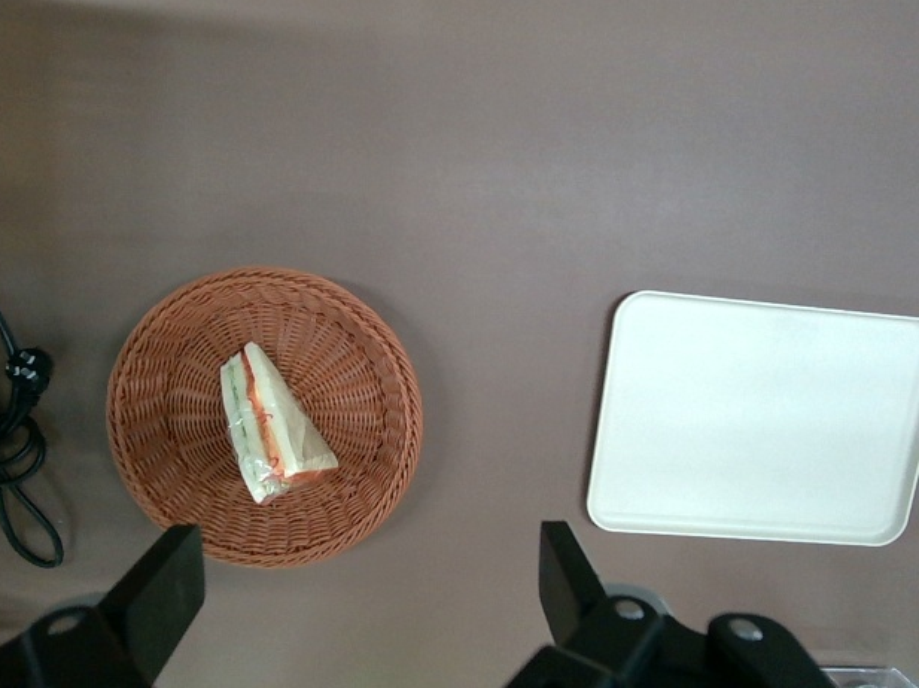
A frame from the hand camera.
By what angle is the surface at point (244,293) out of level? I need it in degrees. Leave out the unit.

60

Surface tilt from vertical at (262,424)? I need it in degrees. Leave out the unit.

49

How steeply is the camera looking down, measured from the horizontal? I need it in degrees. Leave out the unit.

79

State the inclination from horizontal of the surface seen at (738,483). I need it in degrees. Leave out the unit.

0

